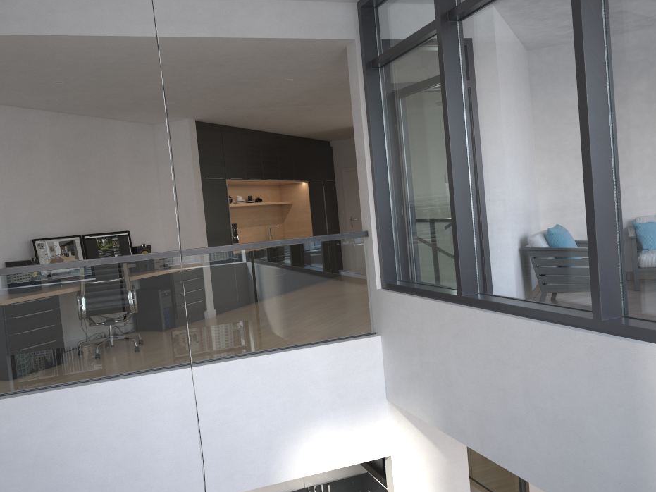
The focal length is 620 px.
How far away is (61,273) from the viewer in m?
4.58

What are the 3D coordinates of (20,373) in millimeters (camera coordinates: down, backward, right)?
(908, -4498, -2193)

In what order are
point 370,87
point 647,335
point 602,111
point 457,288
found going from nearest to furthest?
1. point 647,335
2. point 602,111
3. point 457,288
4. point 370,87

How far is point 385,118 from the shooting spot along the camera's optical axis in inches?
204

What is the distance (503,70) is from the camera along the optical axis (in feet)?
12.0

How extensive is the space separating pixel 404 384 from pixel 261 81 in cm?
345

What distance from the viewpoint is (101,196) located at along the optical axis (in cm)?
770

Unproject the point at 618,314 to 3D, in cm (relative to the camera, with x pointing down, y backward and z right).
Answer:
(33, -297, 139)

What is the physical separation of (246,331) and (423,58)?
2.50 m

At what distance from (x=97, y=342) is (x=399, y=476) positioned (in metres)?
2.77

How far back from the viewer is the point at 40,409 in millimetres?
4451

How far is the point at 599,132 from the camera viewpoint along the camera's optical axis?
115 inches

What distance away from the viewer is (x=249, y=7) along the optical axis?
4894 millimetres

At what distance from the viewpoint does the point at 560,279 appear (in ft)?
11.1

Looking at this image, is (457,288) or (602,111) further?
(457,288)

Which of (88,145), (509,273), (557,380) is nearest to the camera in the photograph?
(557,380)

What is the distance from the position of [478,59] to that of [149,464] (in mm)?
3704

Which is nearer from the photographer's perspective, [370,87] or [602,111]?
[602,111]

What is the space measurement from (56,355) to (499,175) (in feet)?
11.0

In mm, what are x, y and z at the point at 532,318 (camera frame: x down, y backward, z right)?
(399, -3436, 1130)

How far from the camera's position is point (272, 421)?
16.5 feet

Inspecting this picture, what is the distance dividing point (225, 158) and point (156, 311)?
4.65 metres
